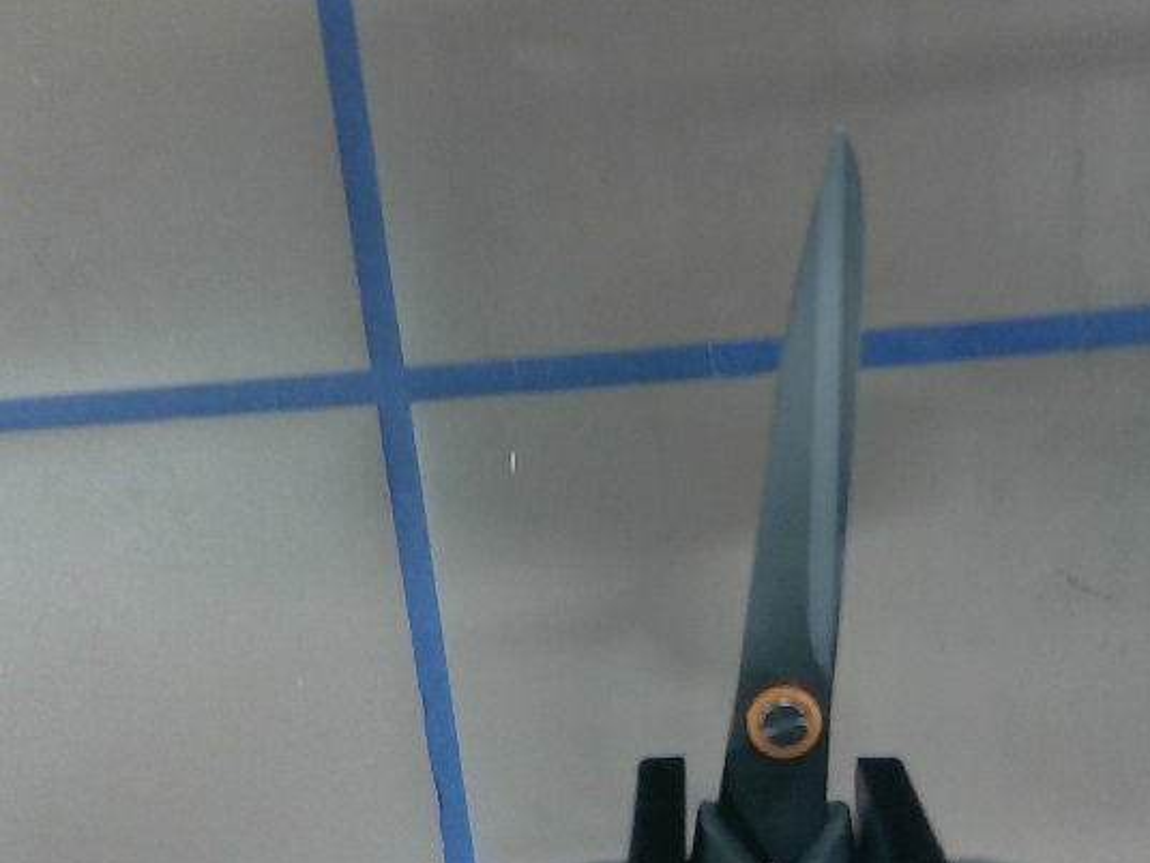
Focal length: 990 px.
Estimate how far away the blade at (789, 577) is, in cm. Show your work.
Physical span ≈ 9.8 cm
Opposite edges: (769, 858), (817, 201)
Span in the image = √((817 − 769)² + (858 − 201)²) = 659 px
Distance from the camera = focal length × physical span ÷ span in the image = 990 × 9.8 ÷ 659 = 14.7 cm
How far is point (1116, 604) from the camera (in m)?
0.28
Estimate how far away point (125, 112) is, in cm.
27.9
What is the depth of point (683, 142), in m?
0.26
